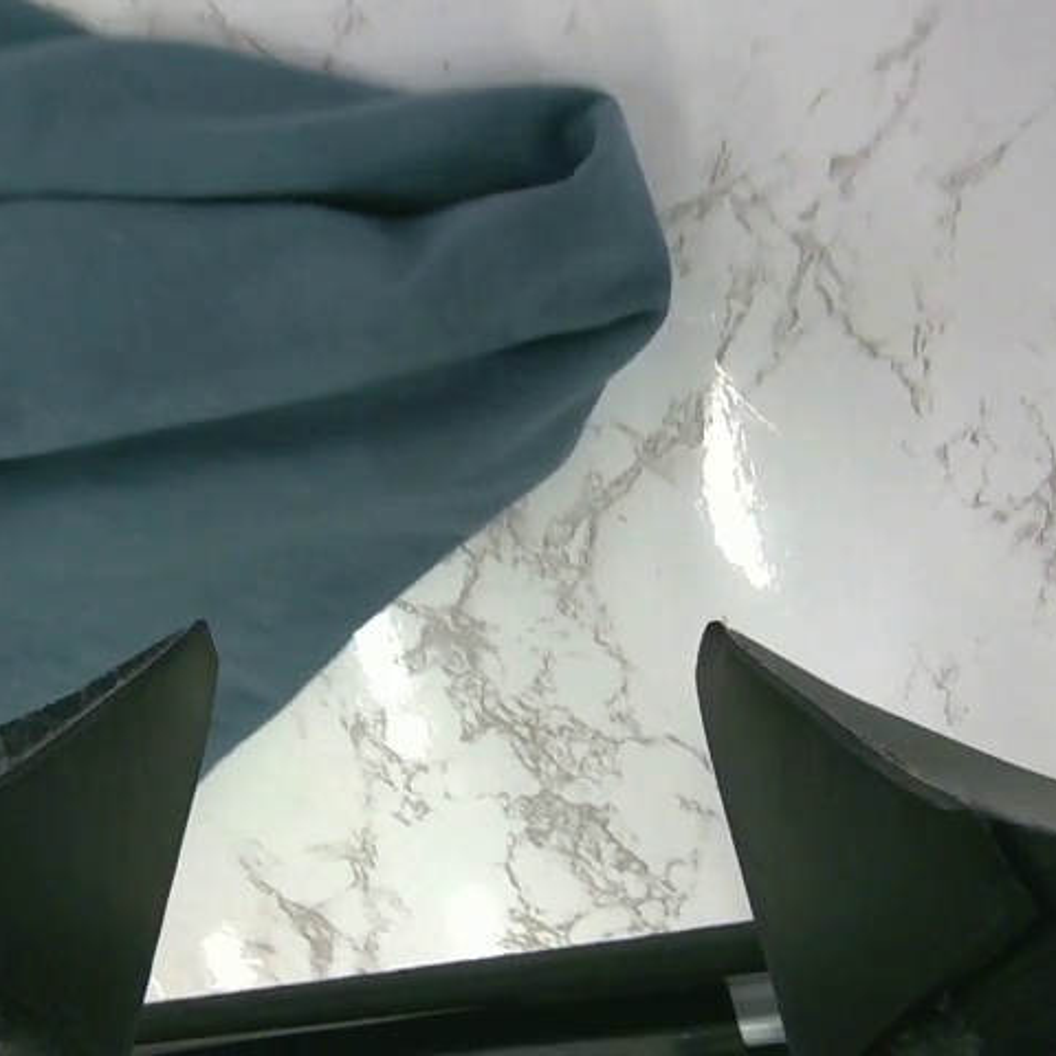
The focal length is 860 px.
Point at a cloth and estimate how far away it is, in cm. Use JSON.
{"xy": [159, 331], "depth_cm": 20.1}
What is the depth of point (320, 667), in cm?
26.0
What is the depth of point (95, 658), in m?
0.244
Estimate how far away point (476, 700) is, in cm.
26.2
